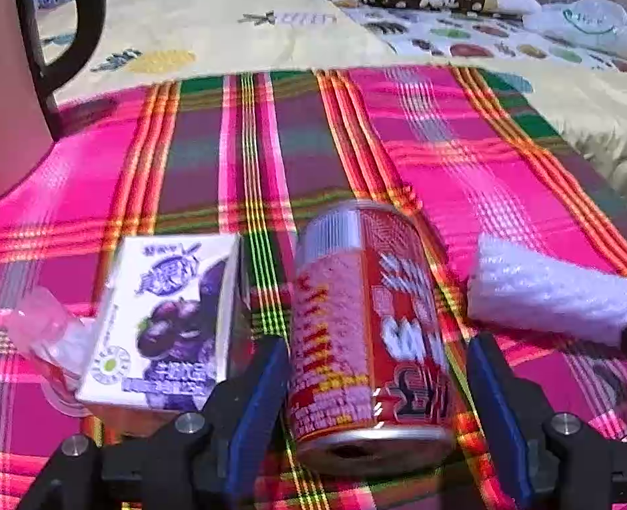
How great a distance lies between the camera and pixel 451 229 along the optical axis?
0.669ft

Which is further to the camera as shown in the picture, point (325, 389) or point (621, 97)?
point (621, 97)

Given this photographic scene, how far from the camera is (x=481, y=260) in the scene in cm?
14.9

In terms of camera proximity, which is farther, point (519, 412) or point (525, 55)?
point (525, 55)

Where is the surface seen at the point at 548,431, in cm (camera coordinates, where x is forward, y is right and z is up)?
(6.8, 4.6, -3.7)

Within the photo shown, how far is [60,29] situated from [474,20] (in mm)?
1007

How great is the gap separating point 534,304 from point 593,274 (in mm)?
34

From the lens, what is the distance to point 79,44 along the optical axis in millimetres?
231

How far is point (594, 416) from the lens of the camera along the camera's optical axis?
131 millimetres

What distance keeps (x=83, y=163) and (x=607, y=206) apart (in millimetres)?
357

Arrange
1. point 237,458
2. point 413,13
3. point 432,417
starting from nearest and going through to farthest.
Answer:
point 237,458 < point 432,417 < point 413,13

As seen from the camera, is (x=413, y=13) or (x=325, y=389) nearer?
(x=325, y=389)

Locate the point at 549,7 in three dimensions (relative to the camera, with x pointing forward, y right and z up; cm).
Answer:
(81.7, 61.0, 66.9)

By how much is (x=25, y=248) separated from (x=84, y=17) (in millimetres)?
160

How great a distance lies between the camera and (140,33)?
2.197 ft

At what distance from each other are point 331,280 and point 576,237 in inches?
6.39

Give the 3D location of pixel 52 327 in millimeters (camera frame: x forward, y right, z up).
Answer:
(117, -89, -25)

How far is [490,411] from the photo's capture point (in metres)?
0.086

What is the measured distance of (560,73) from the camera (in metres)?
0.600

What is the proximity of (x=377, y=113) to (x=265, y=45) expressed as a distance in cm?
41.0

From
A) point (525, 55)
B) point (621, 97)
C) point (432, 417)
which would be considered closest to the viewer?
point (432, 417)

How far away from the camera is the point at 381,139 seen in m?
0.258

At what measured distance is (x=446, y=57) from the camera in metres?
0.591
